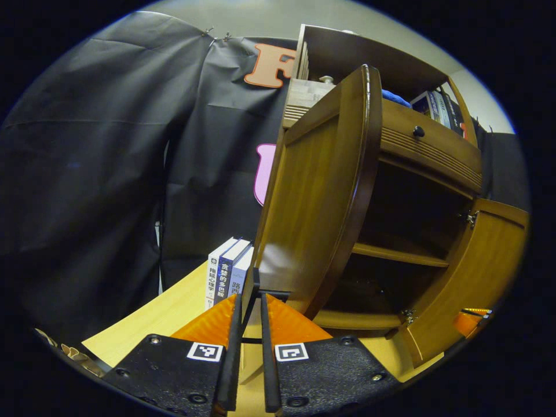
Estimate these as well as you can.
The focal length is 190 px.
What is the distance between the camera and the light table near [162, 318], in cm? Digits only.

36.1

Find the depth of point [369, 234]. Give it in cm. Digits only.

51.7

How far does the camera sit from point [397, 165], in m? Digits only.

0.314

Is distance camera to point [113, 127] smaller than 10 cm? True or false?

false

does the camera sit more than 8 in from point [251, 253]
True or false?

true

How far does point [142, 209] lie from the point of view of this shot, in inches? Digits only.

19.2

